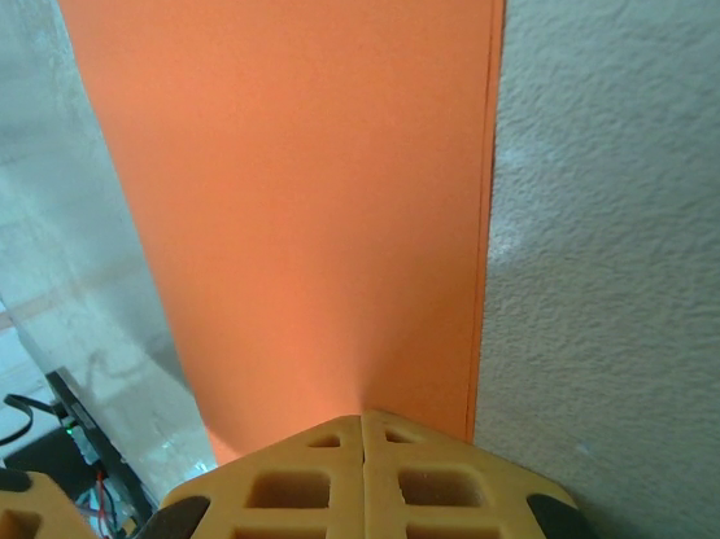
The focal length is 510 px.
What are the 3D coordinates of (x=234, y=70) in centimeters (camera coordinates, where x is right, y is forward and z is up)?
(-1.9, 7.7, 3.0)

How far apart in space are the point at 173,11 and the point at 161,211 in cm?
5.1

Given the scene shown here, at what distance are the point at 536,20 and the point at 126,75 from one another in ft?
0.298

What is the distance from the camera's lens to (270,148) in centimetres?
7.8

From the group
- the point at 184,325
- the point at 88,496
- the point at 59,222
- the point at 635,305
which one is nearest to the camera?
the point at 635,305

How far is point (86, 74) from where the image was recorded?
0.121m

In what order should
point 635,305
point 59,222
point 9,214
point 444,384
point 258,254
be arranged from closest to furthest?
point 635,305
point 444,384
point 258,254
point 59,222
point 9,214

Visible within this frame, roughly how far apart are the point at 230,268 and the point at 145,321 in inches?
3.50

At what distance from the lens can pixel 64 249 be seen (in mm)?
232

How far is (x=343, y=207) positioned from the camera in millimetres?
72

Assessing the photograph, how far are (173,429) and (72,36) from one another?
16.5cm

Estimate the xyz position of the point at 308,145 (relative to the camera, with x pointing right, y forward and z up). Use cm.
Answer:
(-0.7, 7.2, 1.7)

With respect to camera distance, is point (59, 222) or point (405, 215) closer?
point (405, 215)

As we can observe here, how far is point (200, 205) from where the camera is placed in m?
0.105

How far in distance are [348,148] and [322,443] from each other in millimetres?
46

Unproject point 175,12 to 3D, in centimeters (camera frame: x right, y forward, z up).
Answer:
(-3.0, 8.2, 4.2)

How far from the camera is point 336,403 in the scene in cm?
9.9

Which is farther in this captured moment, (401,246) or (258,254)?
(258,254)

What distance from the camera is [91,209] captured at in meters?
0.169

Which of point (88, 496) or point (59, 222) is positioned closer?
point (59, 222)

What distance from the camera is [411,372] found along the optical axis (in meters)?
0.077

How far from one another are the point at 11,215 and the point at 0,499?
8.87 inches

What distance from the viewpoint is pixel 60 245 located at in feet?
0.762
